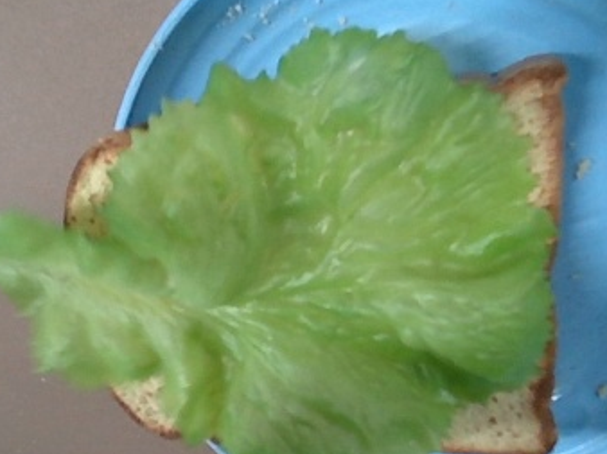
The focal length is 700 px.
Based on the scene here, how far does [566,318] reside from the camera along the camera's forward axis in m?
0.20

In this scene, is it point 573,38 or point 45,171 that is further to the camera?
point 45,171

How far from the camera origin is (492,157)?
0.560ft

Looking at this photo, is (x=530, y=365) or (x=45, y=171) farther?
(x=45, y=171)

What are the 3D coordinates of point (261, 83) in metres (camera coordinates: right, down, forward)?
(-0.010, -0.034, 0.171)

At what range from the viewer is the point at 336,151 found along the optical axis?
172 mm

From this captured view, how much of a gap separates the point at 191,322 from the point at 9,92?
0.12 meters

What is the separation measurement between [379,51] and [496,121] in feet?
0.11

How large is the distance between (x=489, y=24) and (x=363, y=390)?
0.10 m

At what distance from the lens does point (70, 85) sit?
0.24 metres

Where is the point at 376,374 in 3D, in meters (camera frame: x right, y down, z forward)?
(0.019, 0.039, 0.181)

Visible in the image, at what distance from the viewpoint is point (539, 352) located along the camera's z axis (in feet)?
0.58

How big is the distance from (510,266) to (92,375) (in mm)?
127

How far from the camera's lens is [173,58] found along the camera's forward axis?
20.1 cm

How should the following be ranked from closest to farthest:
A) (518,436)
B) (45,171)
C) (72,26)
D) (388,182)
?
(388,182), (518,436), (72,26), (45,171)

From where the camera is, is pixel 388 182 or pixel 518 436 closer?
pixel 388 182

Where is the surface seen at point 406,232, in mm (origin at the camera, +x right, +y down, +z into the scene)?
(26, 2, 173)

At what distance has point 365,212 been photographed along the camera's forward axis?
174mm

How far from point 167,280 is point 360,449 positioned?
2.64 inches

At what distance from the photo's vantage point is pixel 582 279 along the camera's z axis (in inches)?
7.76

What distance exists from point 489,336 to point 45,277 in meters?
0.12

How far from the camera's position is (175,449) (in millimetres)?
288

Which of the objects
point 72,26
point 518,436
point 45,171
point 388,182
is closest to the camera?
point 388,182
